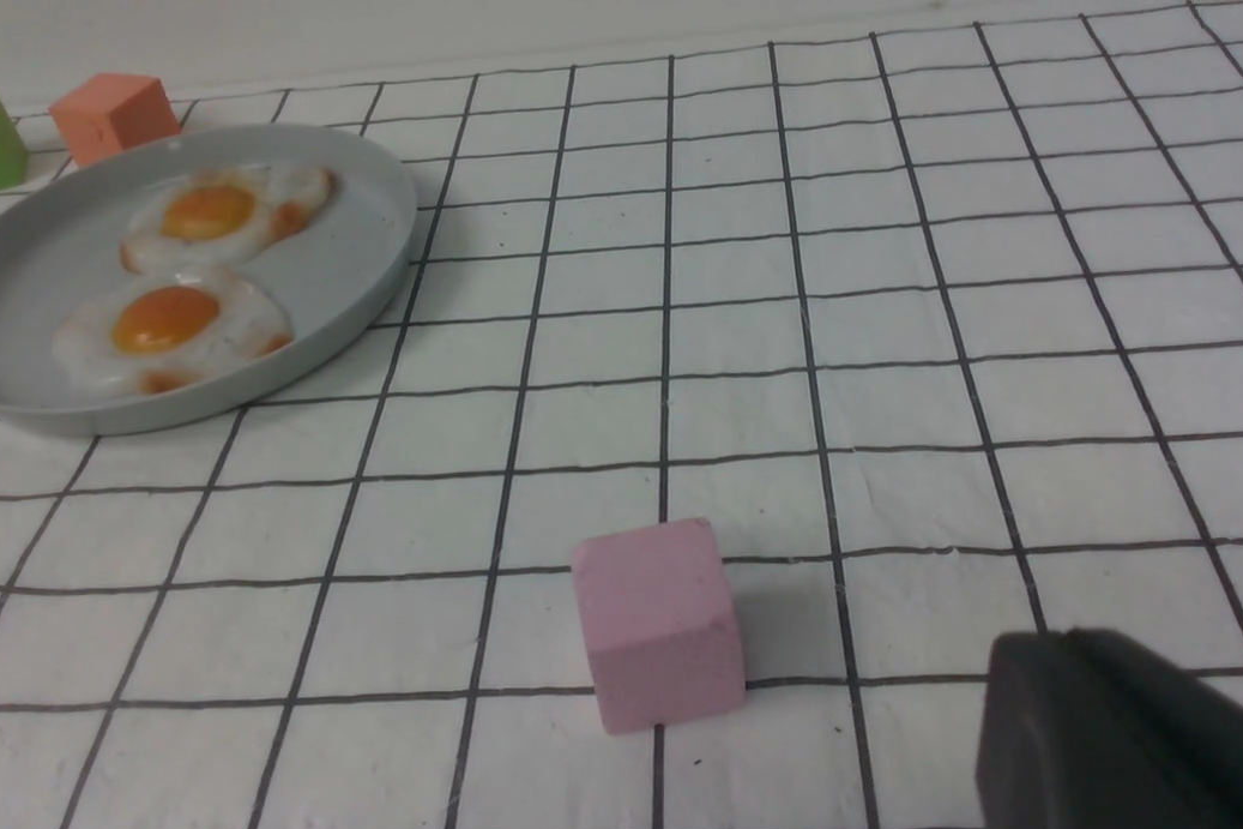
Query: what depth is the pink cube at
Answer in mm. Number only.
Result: 243
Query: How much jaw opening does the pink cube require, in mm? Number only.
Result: 34
